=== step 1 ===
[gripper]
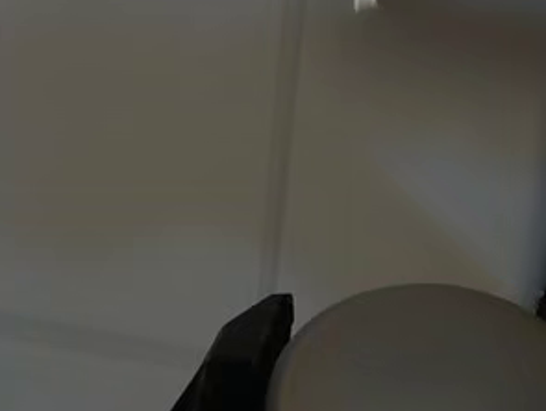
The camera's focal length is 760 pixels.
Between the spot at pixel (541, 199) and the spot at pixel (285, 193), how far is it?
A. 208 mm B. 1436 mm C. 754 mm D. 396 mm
A
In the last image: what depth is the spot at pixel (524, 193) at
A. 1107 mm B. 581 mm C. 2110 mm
B
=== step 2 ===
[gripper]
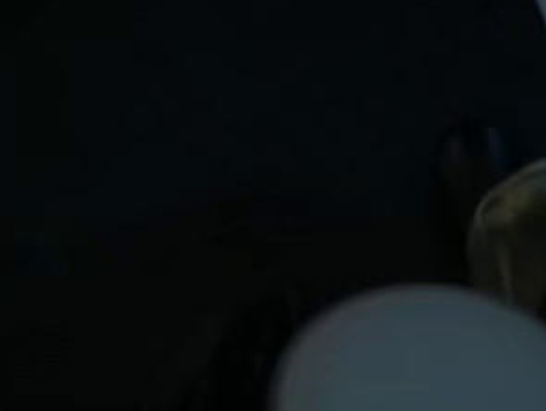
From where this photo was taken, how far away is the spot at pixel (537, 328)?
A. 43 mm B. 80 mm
B
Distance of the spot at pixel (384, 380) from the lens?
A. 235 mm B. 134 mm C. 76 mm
C
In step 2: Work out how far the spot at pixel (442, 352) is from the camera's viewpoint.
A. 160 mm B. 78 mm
B
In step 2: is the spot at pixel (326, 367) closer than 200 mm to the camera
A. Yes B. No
A
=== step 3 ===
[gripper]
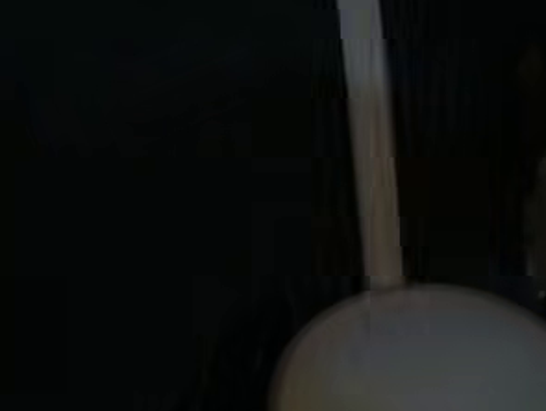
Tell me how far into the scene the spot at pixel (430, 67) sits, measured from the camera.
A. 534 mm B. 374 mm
A
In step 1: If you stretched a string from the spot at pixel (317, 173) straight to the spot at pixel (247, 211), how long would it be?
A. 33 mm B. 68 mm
B
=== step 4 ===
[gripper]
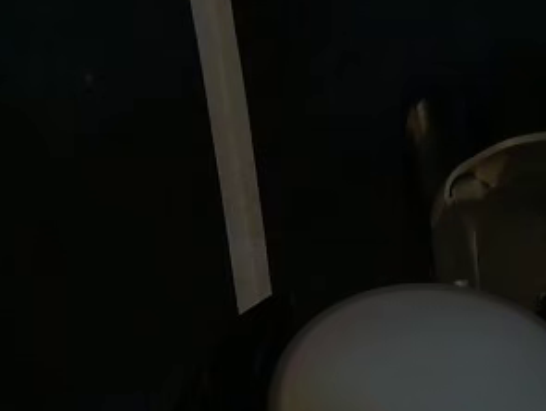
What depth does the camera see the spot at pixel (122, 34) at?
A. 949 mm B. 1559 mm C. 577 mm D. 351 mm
C
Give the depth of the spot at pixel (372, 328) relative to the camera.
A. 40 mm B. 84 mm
B
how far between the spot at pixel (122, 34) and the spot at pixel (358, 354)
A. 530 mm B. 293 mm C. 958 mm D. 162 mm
A
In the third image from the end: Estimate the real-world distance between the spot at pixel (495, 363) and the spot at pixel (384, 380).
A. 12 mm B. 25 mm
A
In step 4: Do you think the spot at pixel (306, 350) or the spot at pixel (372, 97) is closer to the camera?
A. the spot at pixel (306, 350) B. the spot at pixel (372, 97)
A
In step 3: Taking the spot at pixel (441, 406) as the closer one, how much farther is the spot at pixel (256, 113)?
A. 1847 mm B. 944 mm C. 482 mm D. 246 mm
C
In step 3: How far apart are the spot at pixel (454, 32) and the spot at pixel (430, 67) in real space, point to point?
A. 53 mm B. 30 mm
B
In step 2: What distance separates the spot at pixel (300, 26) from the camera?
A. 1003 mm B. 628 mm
B
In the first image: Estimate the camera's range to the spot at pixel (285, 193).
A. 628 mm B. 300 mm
A
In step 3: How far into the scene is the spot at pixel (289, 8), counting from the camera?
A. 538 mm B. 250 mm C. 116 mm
A
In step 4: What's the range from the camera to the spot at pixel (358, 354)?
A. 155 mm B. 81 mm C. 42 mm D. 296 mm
B
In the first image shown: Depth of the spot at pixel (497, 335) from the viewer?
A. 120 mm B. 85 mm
B
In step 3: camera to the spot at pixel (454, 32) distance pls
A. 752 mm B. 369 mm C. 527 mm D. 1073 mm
C
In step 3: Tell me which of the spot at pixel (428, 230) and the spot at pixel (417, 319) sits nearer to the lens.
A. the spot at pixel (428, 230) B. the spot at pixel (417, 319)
B
